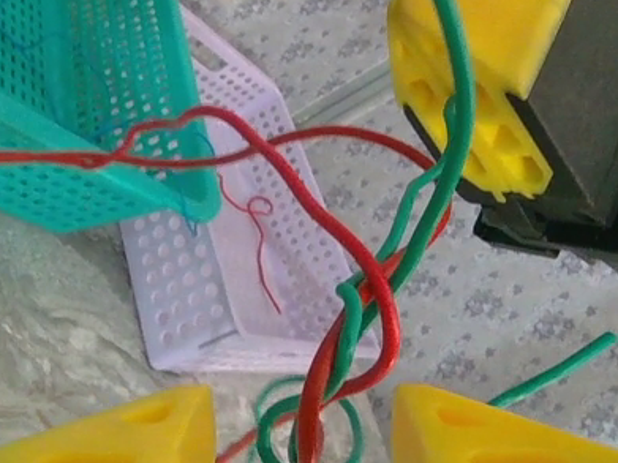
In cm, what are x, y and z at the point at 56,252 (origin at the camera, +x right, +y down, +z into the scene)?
(-16.4, 1.3, 40.0)

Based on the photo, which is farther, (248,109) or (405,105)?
(248,109)

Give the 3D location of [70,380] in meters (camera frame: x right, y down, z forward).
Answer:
(-0.139, 0.086, 0.364)

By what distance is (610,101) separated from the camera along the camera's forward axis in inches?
5.88

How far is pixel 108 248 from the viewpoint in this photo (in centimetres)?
44.8

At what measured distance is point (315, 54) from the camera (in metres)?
0.86

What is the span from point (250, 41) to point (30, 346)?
0.55 metres

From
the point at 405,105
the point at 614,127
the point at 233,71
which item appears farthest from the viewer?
the point at 233,71

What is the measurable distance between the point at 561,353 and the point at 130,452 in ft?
2.48

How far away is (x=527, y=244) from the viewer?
0.640 feet

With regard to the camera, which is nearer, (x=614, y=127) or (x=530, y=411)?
(x=614, y=127)

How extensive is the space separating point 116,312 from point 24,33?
22.9 cm

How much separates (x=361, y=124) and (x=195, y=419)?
894mm

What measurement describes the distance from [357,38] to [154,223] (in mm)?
517

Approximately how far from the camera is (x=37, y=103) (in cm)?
44.2

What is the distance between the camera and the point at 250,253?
64.4 centimetres

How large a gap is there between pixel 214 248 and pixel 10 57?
0.682 feet

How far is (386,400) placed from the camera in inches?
32.06

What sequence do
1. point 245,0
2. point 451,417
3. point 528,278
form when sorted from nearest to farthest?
point 451,417 < point 245,0 < point 528,278

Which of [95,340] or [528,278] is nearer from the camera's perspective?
[95,340]

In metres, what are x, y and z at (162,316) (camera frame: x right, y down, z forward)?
(-0.102, 0.059, 0.432)

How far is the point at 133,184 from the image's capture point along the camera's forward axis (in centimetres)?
31.7

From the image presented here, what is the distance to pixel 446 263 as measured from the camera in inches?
32.98
